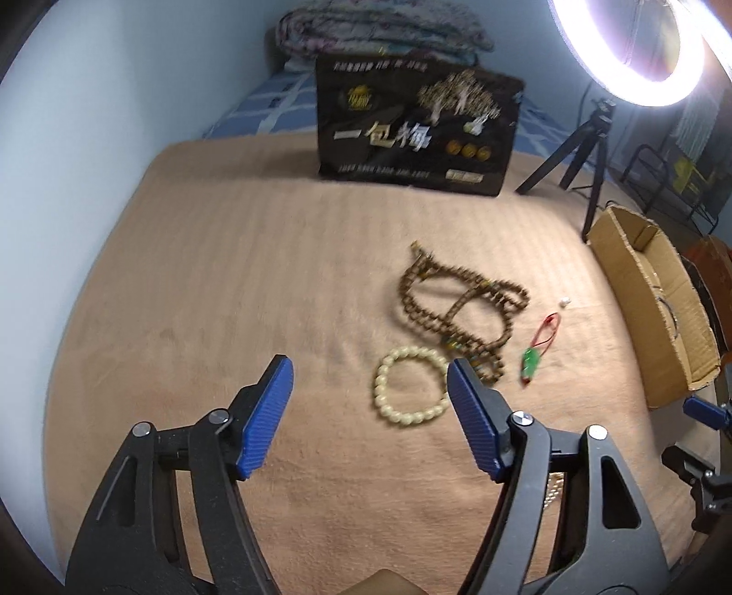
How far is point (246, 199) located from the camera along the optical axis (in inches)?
11.75

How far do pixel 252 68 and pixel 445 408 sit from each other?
949mm

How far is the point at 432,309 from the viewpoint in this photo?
0.232m

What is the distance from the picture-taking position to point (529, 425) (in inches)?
2.63

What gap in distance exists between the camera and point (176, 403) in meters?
0.167

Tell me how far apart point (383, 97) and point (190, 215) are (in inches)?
10.20

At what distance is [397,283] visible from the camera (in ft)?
0.802

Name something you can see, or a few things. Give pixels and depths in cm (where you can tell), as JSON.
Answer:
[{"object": "cream bead bracelet", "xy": [411, 387]}, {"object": "black printed bag", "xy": [416, 133], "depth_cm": 28.8}, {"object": "red cord", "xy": [530, 361]}, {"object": "brown bead necklace", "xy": [457, 301]}]

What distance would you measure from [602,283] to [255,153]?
0.506m

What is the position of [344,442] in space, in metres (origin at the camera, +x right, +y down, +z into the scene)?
(-0.015, 0.102, 0.168)

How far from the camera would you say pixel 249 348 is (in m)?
0.200

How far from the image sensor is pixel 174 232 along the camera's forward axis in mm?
264

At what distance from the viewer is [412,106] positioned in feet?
0.873

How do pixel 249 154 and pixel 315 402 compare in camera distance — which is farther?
pixel 249 154

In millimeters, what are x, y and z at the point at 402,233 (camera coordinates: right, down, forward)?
(36, -56, 281)

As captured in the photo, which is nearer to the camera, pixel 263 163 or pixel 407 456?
pixel 407 456

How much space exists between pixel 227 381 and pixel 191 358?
0.131 ft

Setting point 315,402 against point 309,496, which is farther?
point 315,402
